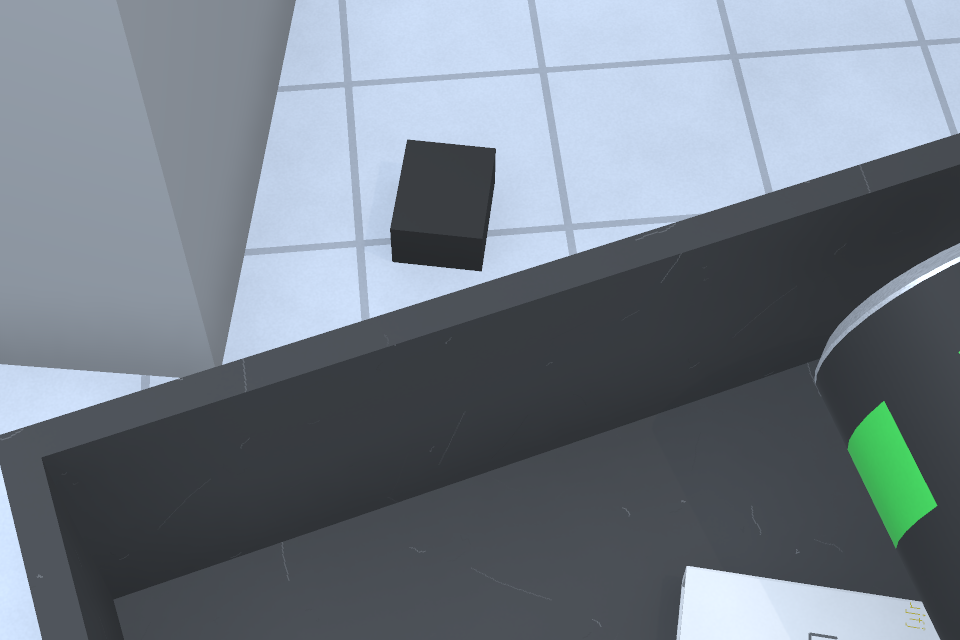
In camera coordinates, the block near column 443, row 205 has a depth of forty centimetres.
The distance of the surface at column 953, row 583 from the block near column 443, row 205 is about seventeen centimetres.
Judging by eye, the surface at column 495, row 521 is thirty-seven centimetres from the camera.
The real-world distance between the surface at column 277, row 39 and the surface at column 495, row 521 is approximately sixteen centimetres.
Judging by eye, the surface at column 953, row 583 is thirty centimetres from the camera.
The estimated depth of the surface at column 62, row 323 from the camera is thirty-seven centimetres.
Looking at the surface at column 277, row 39 and the surface at column 264, row 483, what sits nearer the lens is the surface at column 264, row 483.
